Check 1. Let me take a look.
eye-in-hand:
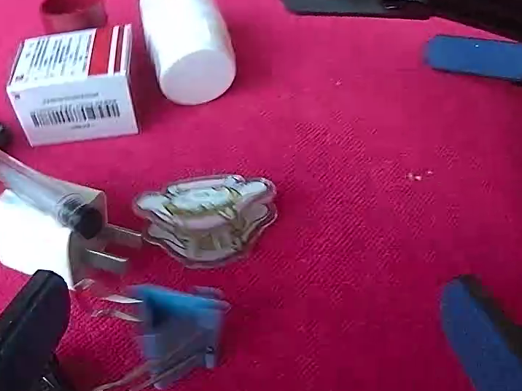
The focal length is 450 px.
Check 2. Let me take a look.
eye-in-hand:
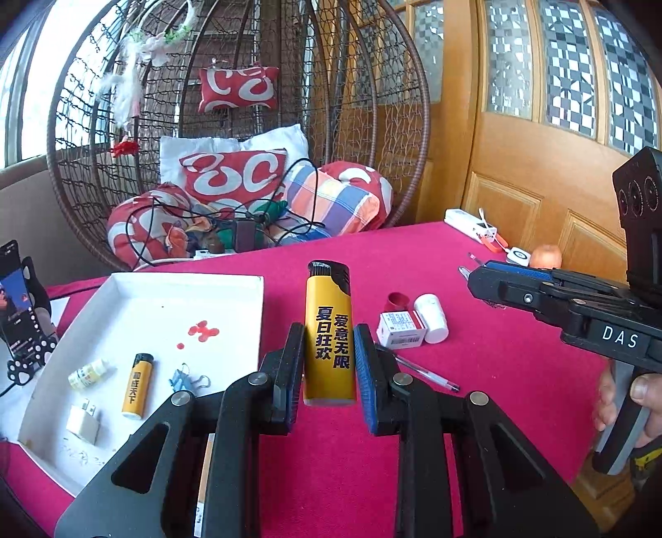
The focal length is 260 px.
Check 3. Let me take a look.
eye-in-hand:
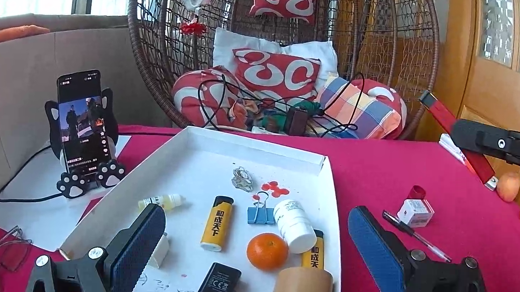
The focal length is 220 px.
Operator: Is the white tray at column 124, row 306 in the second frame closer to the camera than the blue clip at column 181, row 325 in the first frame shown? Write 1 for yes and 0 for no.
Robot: 0
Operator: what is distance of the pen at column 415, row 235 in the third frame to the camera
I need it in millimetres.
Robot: 246 mm
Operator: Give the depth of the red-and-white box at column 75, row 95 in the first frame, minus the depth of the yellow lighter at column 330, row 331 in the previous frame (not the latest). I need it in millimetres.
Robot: 37 mm
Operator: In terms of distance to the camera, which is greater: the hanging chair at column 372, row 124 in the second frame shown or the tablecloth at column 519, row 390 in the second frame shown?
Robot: the hanging chair
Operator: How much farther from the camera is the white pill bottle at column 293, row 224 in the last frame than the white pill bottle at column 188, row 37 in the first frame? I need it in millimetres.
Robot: 49 mm
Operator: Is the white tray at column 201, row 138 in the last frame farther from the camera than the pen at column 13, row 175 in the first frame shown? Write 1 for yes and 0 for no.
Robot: 1
